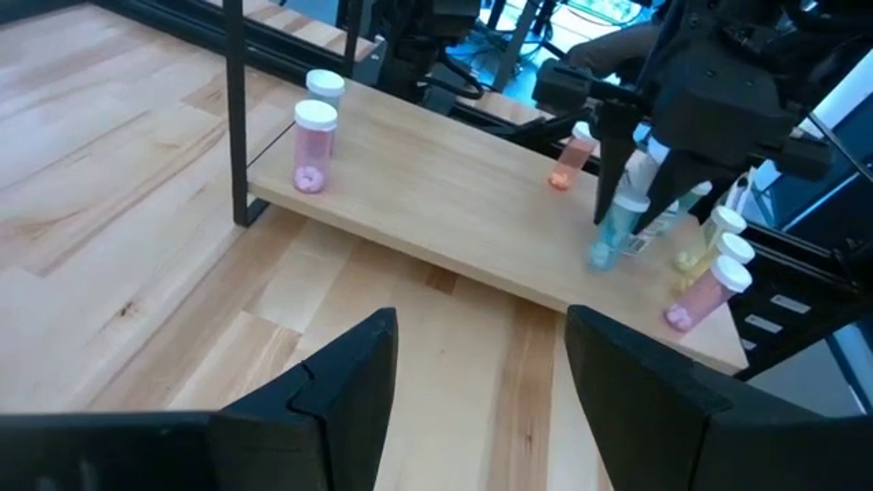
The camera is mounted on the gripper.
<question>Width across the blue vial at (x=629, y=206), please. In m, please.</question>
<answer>around 0.024 meters</answer>
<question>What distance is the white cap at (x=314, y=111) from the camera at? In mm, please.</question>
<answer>around 282 millimeters</answer>
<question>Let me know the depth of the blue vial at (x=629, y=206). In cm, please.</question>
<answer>around 30.8 centimeters</answer>
